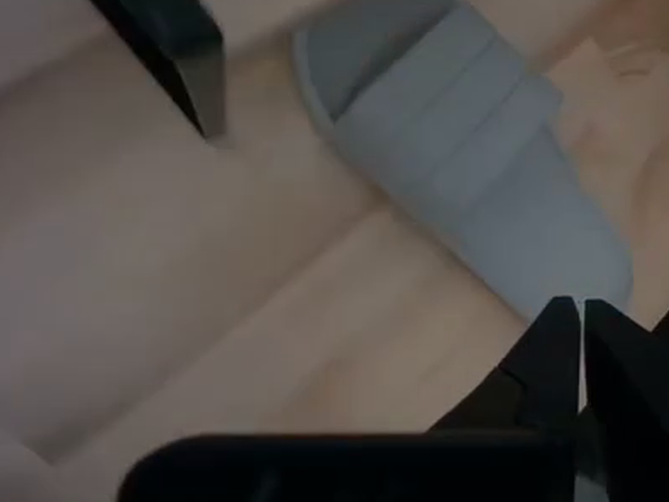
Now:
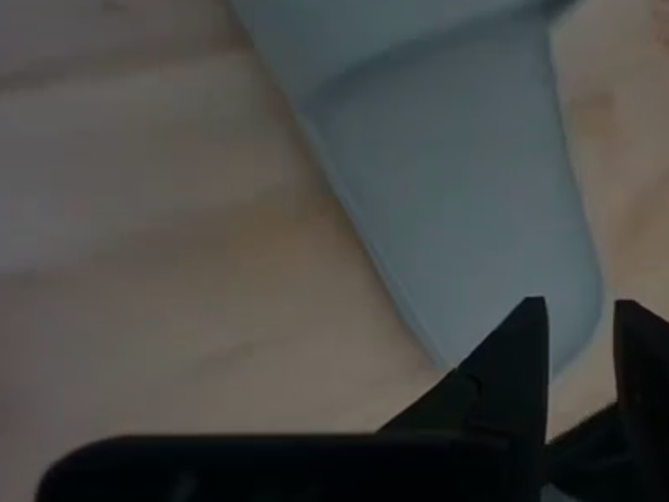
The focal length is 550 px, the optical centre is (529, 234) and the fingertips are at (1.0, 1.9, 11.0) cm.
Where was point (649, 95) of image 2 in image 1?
[620, 113]
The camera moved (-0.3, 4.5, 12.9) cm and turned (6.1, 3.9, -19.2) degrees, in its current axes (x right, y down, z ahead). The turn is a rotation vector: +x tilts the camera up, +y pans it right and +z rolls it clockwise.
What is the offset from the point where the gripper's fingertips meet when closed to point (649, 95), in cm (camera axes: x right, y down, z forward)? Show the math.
In image 1: (620, 113)
Lens distortion: small
With the camera's turn undone = (620, 113) rotated by (-6.1, -3.9, 19.2) degrees = (606, 202)
Shift in y = 202 - 95 = 107 px
Pixels from centre = 202 - 234 = -32 px
Depth = (focal length * move down - pixels from centre * move ahead) / shift = (550 * 4.5 - (-32) * 12.9) / 107 = (2475 - (-412.8)) / 107 = 2887.8 / 107 = 27.0 cm
Right of the camera = (x - centre x) * depth / focal length = (649 - 529) * 27.0 / 550 = 5.9 cm
Down from the camera = (y - centre y) * depth / focal length = (95 - 234) * 27.0 / 550 = -6.8 cm
Offset = (right, down, depth) - fingertips = (5.9, -6.8, 27.0) - (1.0, 1.9, 11.0) = (4.9, -8.7, 16.0) cm
Would the fingertips close on that exact spot? no
